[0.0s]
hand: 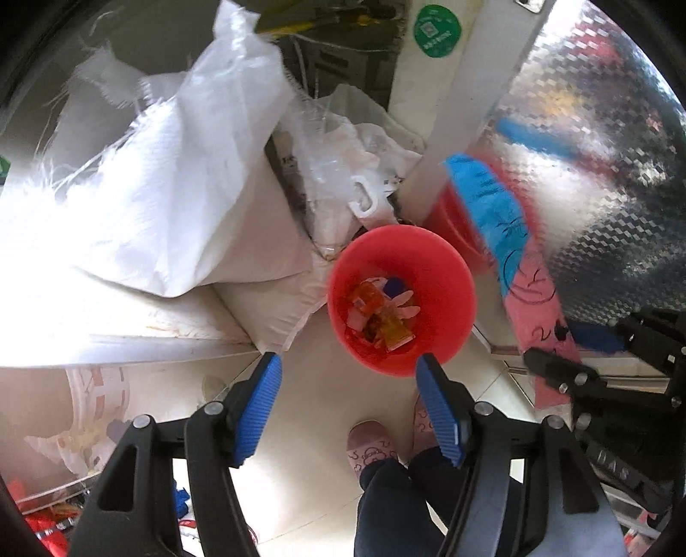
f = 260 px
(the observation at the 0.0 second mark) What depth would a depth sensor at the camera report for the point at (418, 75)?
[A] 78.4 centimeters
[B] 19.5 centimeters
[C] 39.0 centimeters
B
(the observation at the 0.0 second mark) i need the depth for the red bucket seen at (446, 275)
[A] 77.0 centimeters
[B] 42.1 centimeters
B
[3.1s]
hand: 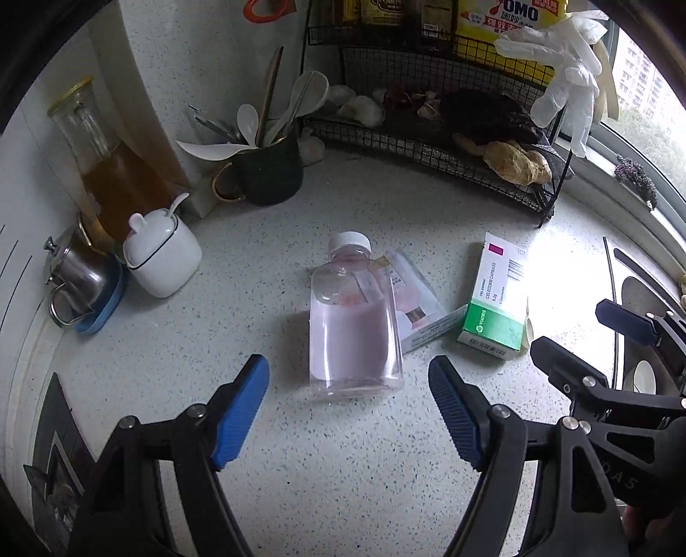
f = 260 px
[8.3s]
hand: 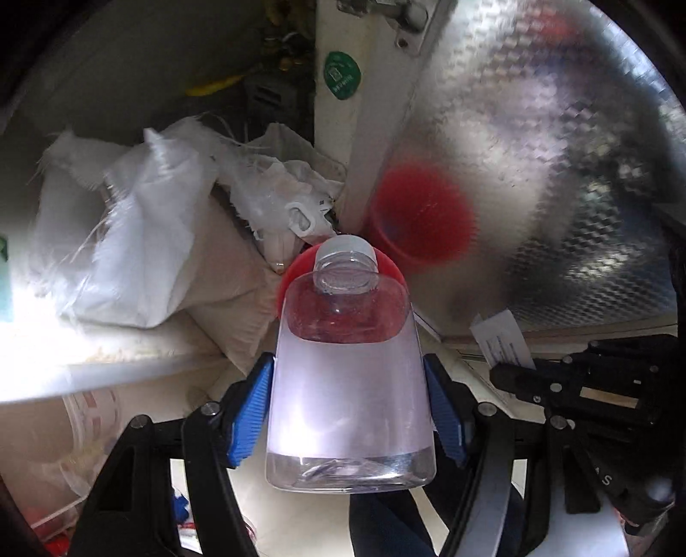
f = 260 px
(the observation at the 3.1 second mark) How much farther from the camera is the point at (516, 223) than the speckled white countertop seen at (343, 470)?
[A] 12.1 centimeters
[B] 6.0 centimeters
A
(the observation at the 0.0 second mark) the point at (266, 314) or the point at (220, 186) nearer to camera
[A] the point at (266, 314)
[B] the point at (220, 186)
B
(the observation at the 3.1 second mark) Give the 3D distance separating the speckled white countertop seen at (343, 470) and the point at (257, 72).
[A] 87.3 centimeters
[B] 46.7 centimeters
B
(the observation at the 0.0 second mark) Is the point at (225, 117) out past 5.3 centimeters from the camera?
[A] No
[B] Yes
B
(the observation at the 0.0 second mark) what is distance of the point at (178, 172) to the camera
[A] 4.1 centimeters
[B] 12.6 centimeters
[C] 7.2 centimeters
B
